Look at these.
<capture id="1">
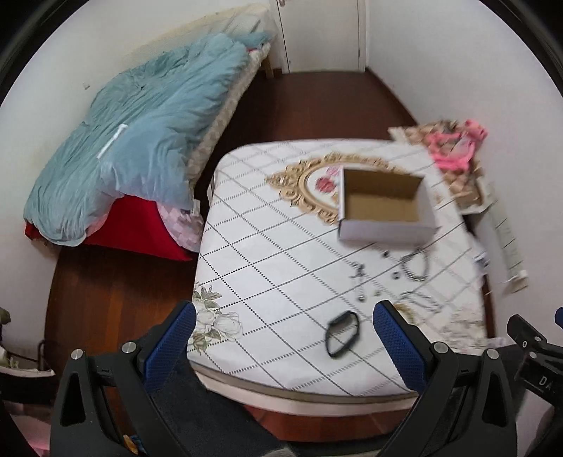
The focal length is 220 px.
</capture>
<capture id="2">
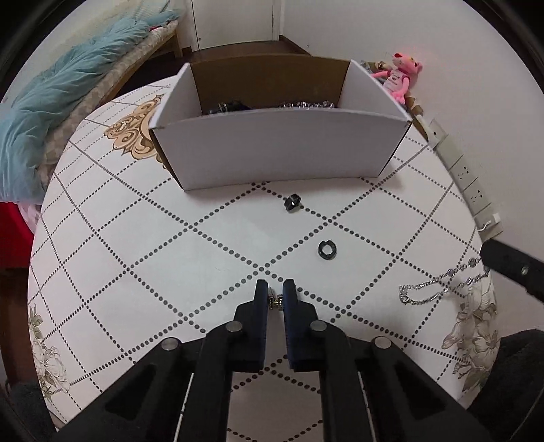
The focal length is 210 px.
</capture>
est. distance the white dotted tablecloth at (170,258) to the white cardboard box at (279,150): 111 millimeters
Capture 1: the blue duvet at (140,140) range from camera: 412 millimeters
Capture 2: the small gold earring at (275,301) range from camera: 131 millimeters
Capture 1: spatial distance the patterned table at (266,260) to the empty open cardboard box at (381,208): 251 millimeters
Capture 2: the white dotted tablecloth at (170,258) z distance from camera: 141 millimeters
